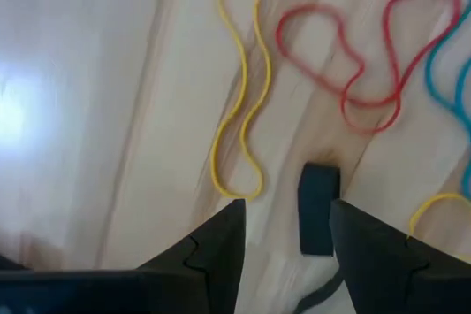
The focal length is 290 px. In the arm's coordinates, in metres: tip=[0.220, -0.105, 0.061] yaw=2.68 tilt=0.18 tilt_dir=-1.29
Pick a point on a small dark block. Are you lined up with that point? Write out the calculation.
Small dark block: pixel (318, 208)
Going straight down, the gripper lands at: (293, 171)
Offset right in the picture ≈ 0.015 m
Offset up in the picture ≈ -0.018 m
Picture right, in the arm's axes = (cos(yaw), sin(yaw)) = (cos(2.68), sin(2.68)) = (-0.895, 0.445)
Picture up, in the arm's axes = (-sin(yaw), cos(yaw)) = (-0.445, -0.895)
Move = offset right * picture right + offset up * picture up = 0.015 * (-0.895, 0.445) + (-0.018) * (-0.445, -0.895) = (-0.005, 0.023) m
Goal = tip + move = (0.220, -0.105) + (-0.005, 0.023) = (0.215, -0.082) m
Length of the move = sqrt((-0.005)^2 + 0.023^2) = 0.024 m
Lined up (within 0.02 m)? 0.024 >= 0.02, so no
